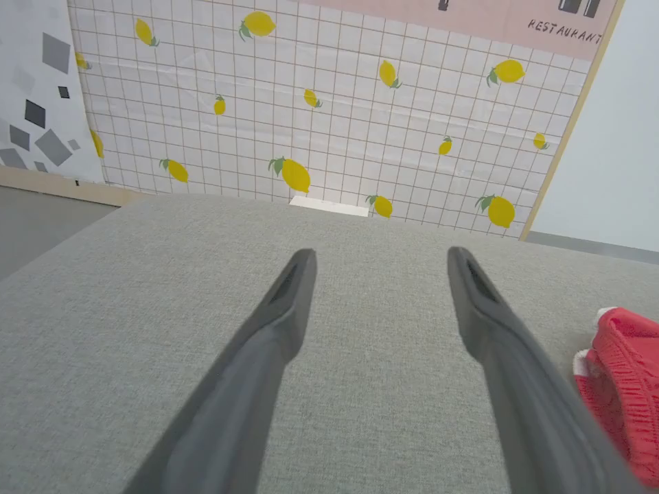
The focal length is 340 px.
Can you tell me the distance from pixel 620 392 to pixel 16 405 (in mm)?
359

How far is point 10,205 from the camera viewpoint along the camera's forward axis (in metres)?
1.09

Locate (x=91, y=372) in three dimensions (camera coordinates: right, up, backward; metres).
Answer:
(-0.149, -0.079, -0.226)

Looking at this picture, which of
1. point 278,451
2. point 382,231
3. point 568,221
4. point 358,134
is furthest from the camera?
point 568,221

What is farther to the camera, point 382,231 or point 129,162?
point 129,162

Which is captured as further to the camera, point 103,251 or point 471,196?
point 471,196

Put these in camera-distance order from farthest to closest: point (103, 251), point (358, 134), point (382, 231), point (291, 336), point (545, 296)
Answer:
point (358, 134) → point (382, 231) → point (103, 251) → point (545, 296) → point (291, 336)

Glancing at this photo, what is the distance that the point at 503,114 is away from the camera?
2.489ft

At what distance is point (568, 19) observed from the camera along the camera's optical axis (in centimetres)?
63.9

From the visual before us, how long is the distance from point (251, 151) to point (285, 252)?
661 mm

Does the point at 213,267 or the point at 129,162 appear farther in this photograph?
the point at 129,162

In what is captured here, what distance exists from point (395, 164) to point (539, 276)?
0.59m

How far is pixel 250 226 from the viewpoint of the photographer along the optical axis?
1.269 ft

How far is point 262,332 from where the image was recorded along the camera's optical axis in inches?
3.15

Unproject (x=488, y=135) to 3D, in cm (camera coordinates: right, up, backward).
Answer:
(39.8, 28.2, -79.0)

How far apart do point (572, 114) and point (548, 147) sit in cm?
9.1

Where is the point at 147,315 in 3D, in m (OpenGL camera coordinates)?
(-0.136, -0.051, -0.267)

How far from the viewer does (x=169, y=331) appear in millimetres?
255

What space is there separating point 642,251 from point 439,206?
0.79 meters

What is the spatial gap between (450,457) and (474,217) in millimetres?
827

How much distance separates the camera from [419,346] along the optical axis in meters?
0.25

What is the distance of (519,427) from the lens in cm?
5.8

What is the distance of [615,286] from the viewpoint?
0.34m
